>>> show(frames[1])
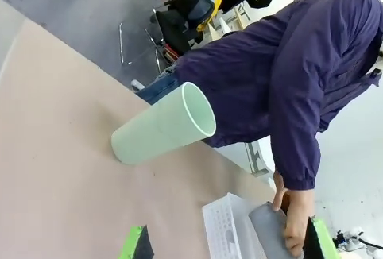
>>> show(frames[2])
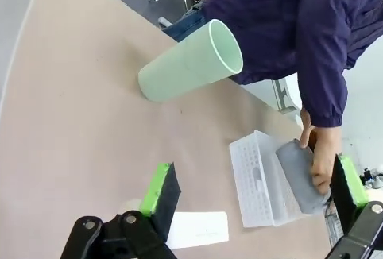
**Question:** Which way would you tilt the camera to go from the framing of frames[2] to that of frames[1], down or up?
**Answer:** up

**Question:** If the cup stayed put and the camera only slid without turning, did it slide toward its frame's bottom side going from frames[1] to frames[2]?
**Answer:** yes

